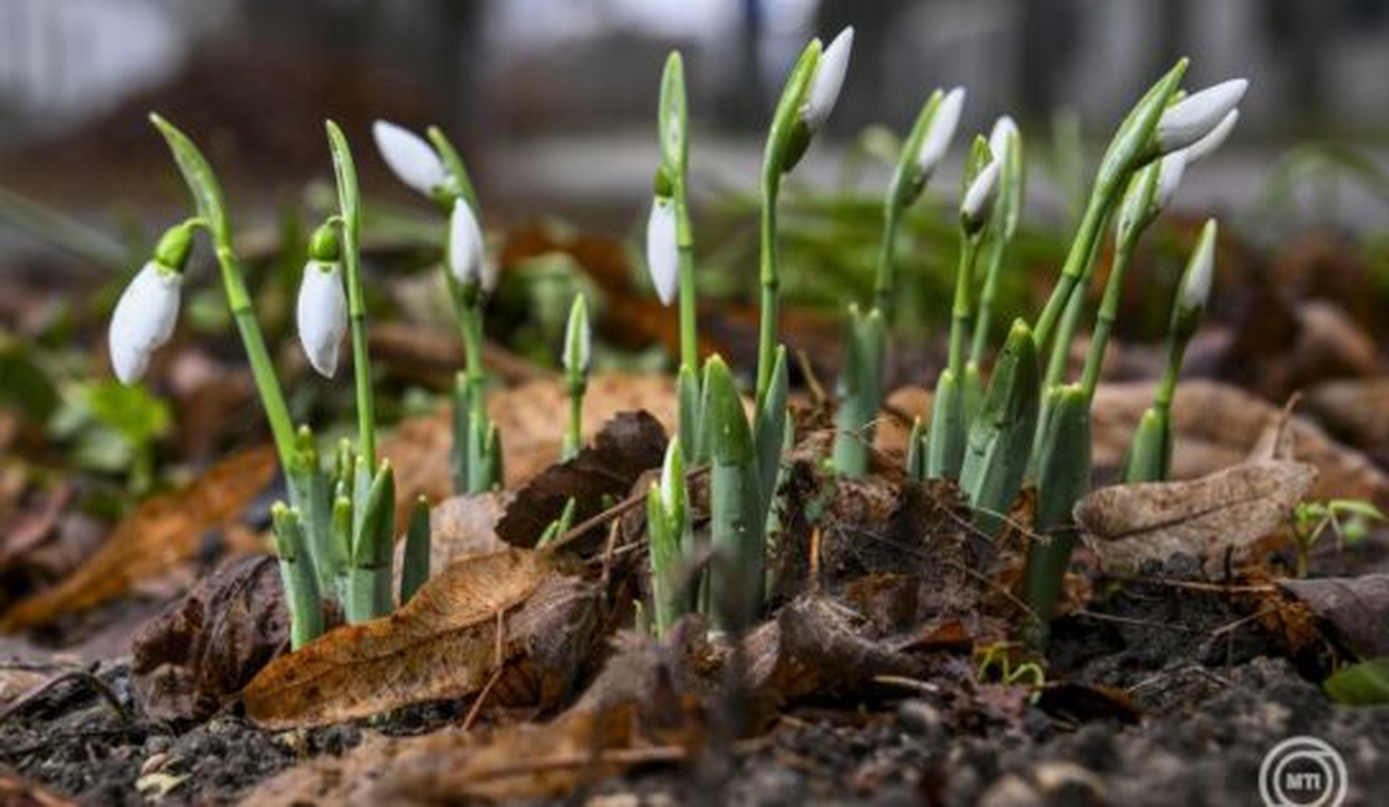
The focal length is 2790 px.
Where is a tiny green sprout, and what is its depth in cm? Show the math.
Position in the image: (667, 542)
Edges: (662, 634), (672, 440)
Size in the image = sqrt((672 - 662)^2 + (634 - 440)^2) = 194 px
Actual size ≈ 3.4 cm
Depth = focal length * actual size / size in the image = 2790 * 3.4 / 194 = 48.9 cm
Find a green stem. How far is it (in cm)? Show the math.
Position in the image: (767, 282)
Edges: (759, 404), (772, 169)
Size in the image = sqrt((772 - 759)^2 + (404 - 169)^2) = 235 px
Actual size ≈ 4.3 cm
Depth = focal length * actual size / size in the image = 2790 * 4.3 / 235 = 51.1 cm
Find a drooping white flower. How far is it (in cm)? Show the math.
Position in the image: (144, 320)
Edges: (121, 381), (164, 266)
Size in the image = sqrt((164 - 121)^2 + (381 - 266)^2) = 123 px
Actual size ≈ 2.2 cm
Depth = focal length * actual size / size in the image = 2790 * 2.2 / 123 = 49.9 cm
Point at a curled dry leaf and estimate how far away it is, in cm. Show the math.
Position in the image: (440, 647)
Edges: (246, 703), (596, 601)
Size in the image = sqrt((596 - 246)^2 + (703 - 601)^2) = 365 px
Actual size ≈ 6.7 cm
Depth = focal length * actual size / size in the image = 2790 * 6.7 / 365 = 51.2 cm
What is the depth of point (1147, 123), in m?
0.494
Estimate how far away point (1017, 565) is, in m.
0.526
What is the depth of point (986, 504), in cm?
52.1
